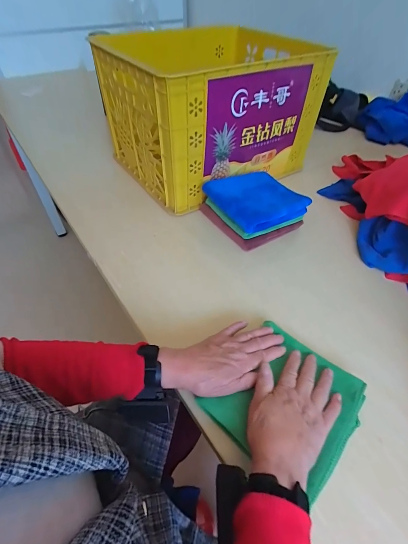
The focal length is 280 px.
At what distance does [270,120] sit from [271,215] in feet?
0.922

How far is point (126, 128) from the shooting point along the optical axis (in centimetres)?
77.8

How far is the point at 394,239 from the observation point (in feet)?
1.963

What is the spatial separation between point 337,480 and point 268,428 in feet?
0.385

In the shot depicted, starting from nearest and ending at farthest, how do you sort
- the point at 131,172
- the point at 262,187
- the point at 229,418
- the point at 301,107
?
1. the point at 229,418
2. the point at 262,187
3. the point at 301,107
4. the point at 131,172

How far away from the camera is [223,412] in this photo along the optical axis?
0.361 m

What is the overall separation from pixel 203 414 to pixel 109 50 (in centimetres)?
76.9

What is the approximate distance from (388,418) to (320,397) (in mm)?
107

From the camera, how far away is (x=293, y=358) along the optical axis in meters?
0.409

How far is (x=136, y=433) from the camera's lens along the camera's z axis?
47.3 cm

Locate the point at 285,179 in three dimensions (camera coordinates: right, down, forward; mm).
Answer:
(252, -285, 878)

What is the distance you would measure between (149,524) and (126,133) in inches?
31.96

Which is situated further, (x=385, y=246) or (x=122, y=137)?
(x=122, y=137)

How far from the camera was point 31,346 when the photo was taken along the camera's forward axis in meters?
0.348

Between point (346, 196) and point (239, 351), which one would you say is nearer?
point (239, 351)

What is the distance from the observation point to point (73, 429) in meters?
0.206

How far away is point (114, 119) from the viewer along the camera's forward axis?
789 millimetres

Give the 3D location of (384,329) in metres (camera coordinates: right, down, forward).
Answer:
(0.328, 0.105, 0.517)

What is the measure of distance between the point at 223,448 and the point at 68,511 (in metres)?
0.217

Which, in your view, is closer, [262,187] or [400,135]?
[262,187]

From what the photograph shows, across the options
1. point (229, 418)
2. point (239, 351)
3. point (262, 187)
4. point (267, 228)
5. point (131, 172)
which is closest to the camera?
point (229, 418)

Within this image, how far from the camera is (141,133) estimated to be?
0.675m

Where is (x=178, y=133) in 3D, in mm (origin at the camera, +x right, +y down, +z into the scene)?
(-51, -280, 575)
